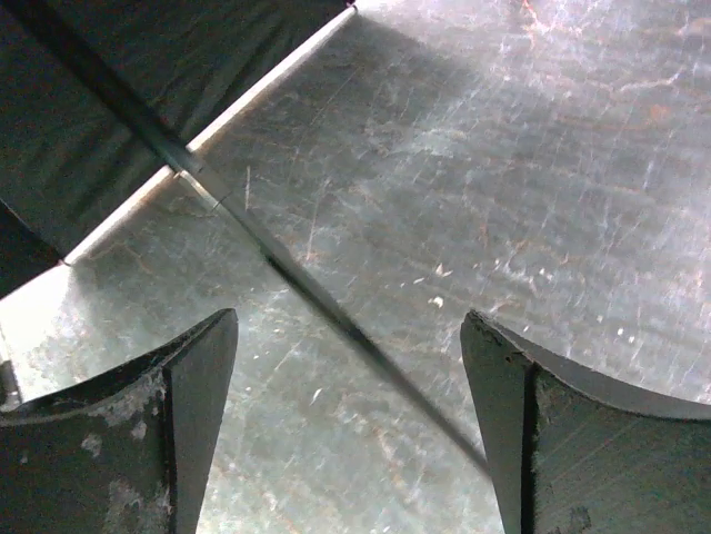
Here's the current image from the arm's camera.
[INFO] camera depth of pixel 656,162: 30cm.
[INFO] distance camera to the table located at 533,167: 34cm.
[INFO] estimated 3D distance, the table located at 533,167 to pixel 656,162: 8cm.
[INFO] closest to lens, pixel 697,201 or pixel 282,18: Pixel 697,201.
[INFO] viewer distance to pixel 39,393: 44cm.
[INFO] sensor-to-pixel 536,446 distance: 9cm.
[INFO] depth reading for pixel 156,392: 9cm.
